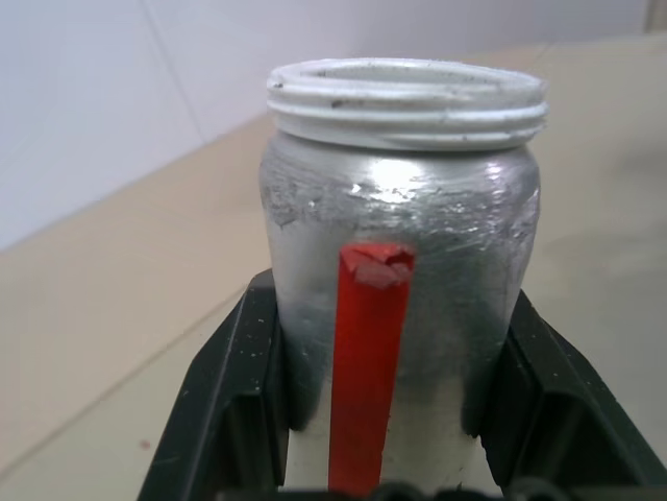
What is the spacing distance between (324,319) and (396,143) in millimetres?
28

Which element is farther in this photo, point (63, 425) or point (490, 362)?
point (63, 425)

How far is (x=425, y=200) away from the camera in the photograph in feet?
0.18

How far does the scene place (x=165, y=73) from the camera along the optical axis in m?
0.62

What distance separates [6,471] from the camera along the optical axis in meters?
0.22

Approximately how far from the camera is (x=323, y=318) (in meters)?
0.06

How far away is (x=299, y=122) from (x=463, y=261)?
0.03 m

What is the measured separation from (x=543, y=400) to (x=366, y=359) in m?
0.03

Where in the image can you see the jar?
(401,271)

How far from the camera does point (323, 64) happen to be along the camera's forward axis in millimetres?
75

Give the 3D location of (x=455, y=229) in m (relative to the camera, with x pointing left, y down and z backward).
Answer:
(-0.016, -0.003, -0.056)

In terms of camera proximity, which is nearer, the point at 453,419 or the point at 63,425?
the point at 453,419

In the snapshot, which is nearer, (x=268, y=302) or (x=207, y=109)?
(x=268, y=302)

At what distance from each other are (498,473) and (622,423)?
0.072 feet

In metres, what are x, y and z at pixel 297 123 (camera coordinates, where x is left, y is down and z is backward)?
(0.005, -0.018, -0.059)

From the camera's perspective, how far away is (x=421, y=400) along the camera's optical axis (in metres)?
0.06

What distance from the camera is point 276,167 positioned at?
6.2 centimetres

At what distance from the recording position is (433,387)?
0.06 metres
